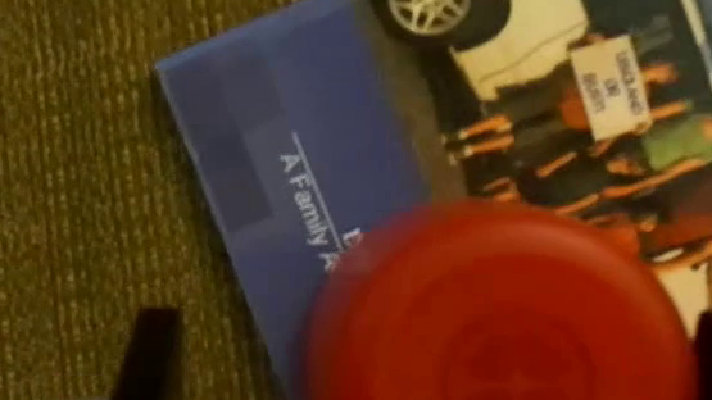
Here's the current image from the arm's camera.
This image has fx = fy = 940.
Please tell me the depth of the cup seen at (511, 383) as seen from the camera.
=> Estimated at 16.1 centimeters.
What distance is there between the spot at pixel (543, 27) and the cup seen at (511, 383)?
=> That's roughly 11.4 centimeters.
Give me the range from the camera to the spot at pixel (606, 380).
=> Looks like 16.0 centimeters.
